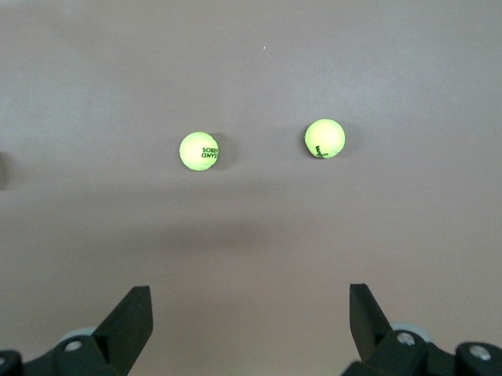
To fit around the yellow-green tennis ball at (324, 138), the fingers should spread 6.6cm.
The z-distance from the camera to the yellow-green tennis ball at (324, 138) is 56.2cm.
